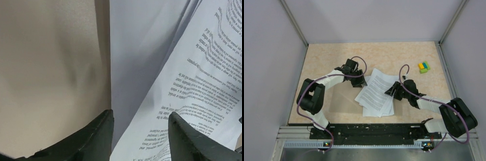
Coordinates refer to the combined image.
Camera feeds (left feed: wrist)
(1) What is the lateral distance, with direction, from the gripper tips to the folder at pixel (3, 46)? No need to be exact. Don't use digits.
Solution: eighty-three millimetres to the left
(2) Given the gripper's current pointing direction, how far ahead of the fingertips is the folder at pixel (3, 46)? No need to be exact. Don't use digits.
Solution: twenty-one millimetres
